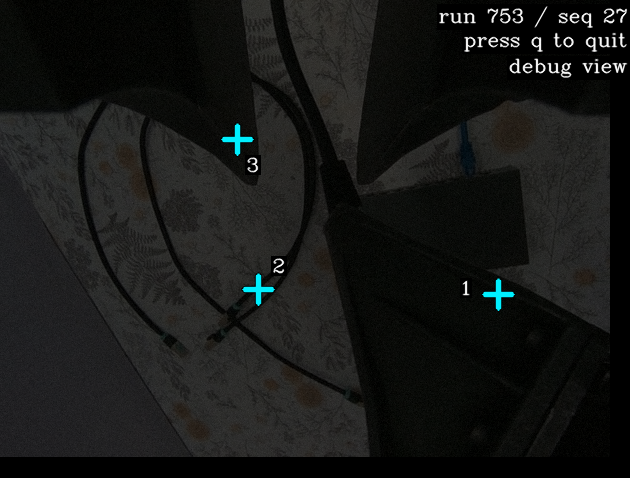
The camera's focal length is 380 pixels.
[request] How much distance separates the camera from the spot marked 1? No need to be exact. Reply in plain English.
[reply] It's about 11cm away.
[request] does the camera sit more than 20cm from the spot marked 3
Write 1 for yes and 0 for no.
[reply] 0
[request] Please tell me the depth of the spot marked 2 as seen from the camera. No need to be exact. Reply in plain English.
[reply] Looks like 48cm.
